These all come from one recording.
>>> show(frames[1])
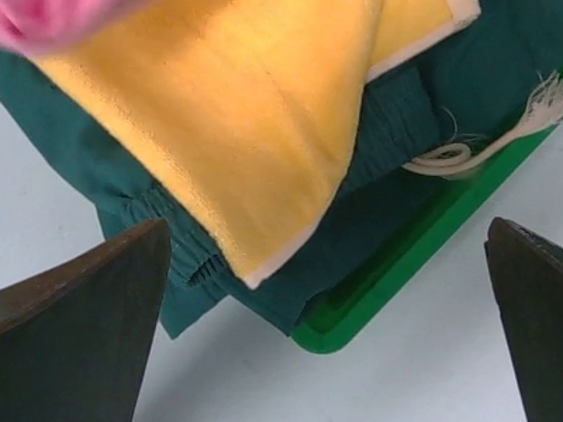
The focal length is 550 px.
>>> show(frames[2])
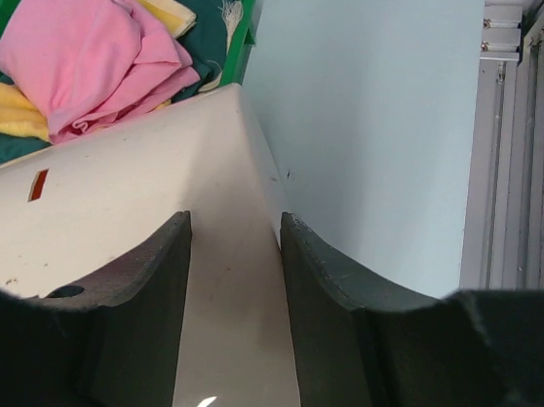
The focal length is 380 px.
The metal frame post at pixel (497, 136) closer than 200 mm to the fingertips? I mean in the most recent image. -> No.
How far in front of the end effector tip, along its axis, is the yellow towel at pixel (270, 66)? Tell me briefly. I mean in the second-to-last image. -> The yellow towel at pixel (270, 66) is 147 mm ahead.
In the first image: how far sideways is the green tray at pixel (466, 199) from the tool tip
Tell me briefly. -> About 73 mm to the right.
